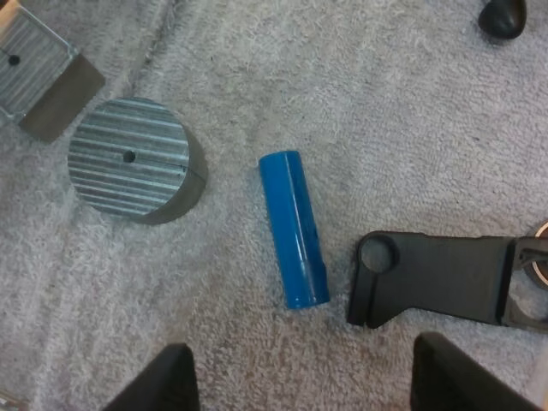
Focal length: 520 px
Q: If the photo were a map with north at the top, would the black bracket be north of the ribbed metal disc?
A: No.
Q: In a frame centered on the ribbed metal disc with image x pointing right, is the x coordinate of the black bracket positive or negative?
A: Positive.
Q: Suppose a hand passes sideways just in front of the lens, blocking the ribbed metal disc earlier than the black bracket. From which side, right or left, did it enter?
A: Left.
